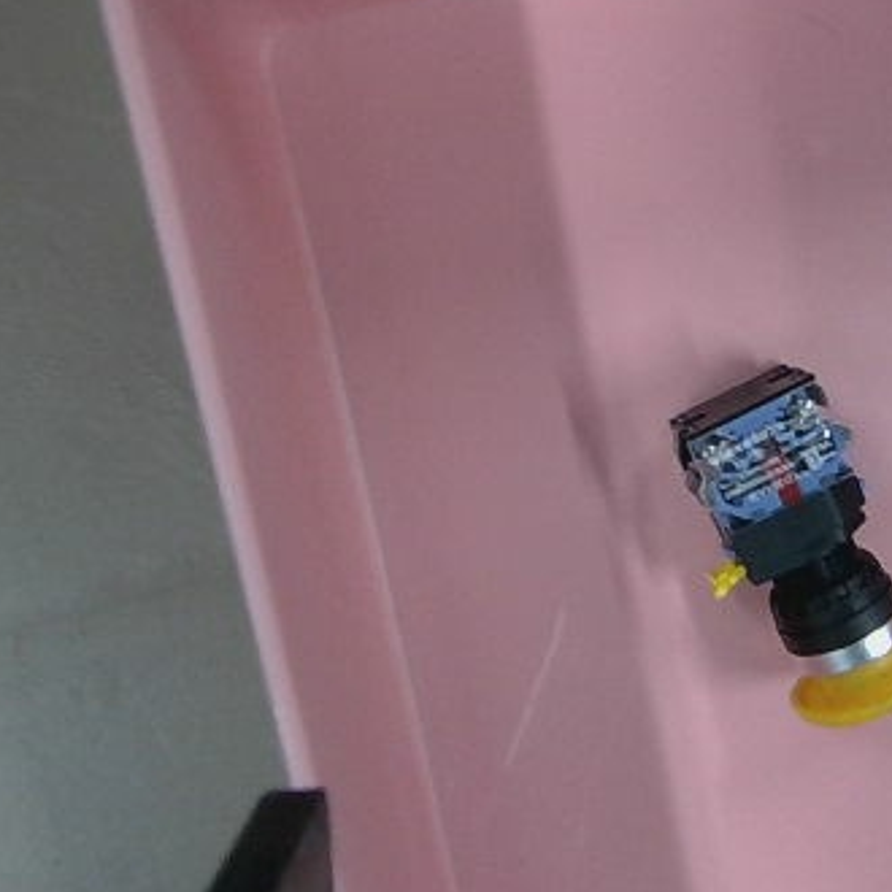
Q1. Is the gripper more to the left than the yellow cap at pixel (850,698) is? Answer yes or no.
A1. Yes

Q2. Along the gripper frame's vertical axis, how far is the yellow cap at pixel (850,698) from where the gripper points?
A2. Down: 0.032 m

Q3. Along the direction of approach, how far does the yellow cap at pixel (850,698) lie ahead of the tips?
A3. Roughly 0.121 m

